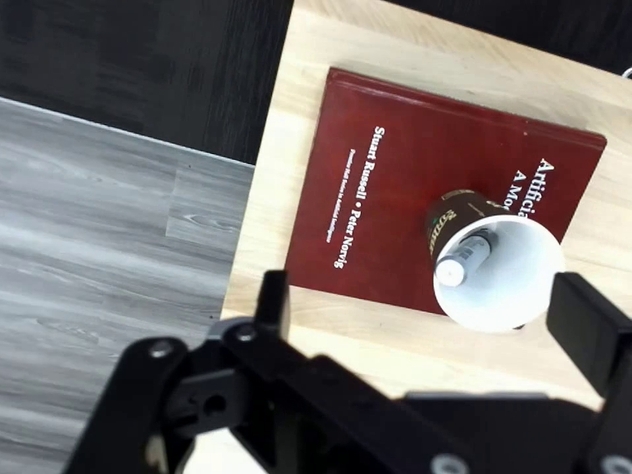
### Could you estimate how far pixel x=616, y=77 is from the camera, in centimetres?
41 cm

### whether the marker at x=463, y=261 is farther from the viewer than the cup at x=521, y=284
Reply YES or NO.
NO

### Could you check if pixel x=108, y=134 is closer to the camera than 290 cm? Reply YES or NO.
YES

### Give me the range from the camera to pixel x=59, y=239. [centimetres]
142 cm

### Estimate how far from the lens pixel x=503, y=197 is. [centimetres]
42 cm

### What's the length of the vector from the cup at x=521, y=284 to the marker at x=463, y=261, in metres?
0.09 m

